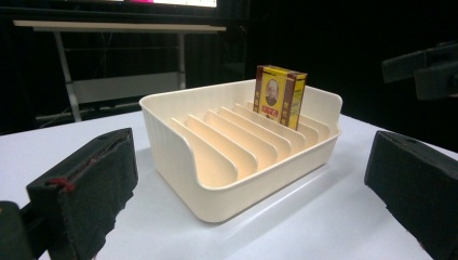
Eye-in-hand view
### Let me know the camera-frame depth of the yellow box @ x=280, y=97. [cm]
28.1 centimeters

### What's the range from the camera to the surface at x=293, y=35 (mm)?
1105 millimeters

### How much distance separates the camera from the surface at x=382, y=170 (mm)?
81 millimeters

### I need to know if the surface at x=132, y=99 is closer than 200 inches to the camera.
yes

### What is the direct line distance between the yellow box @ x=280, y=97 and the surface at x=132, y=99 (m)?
2.082 meters

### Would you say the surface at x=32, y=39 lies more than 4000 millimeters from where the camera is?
no

